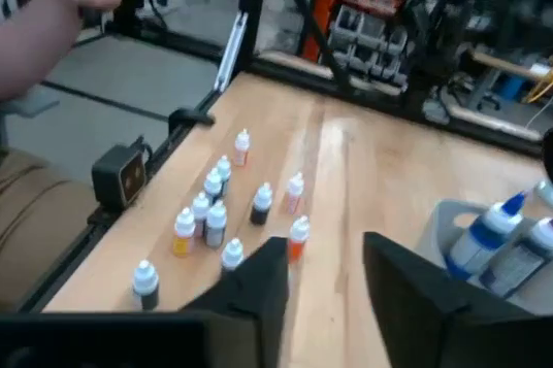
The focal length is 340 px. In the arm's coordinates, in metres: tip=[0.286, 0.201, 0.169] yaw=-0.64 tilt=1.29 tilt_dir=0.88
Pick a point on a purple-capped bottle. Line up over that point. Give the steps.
Purple-capped bottle: at (516, 264)
Where the gripper would land: below the picture
Gap right in the picture ≈ 0.241 m
Gap up in the picture ≈ 0.146 m
Picture right, in the arm's axes = (cos(yaw), sin(yaw)) = (cos(-0.64), sin(-0.64)) = (0.802, -0.597)
Picture up, in the arm's axes = (-sin(yaw), cos(yaw)) = (0.597, 0.802)
Move = gap right × picture right + gap up × picture up = 0.241 × (0.802, -0.597) + 0.146 × (0.597, 0.802) = (0.280, -0.027) m
Target = tip + move = (0.286, 0.201) + (0.280, -0.027) = (0.566, 0.174) m
Length of the move = √(0.280² + (-0.027)²) = 0.281 m
Lined up already (within 0.02 m)? 0.281 ≥ 0.02, so no
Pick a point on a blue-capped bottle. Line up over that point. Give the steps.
Blue-capped bottle: at (484, 237)
Where the gripper would land: below the picture
Gap right in the picture ≈ 0.198 m
Gap up in the picture ≈ 0.155 m
Picture right, in the arm's axes = (cos(yaw), sin(yaw)) = (cos(-0.64), sin(-0.64)) = (0.802, -0.597)
Picture up, in the arm's axes = (-sin(yaw), cos(yaw)) = (0.597, 0.802)
Move = gap right × picture right + gap up × picture up = 0.198 × (0.802, -0.597) + 0.155 × (0.597, 0.802) = (0.251, 0.006) m
Target = tip + move = (0.286, 0.201) + (0.251, 0.006) = (0.537, 0.207) m
Length of the move = √(0.251² + 0.006²) = 0.251 m
Lined up already (within 0.02 m)? 0.251 ≥ 0.02, so no
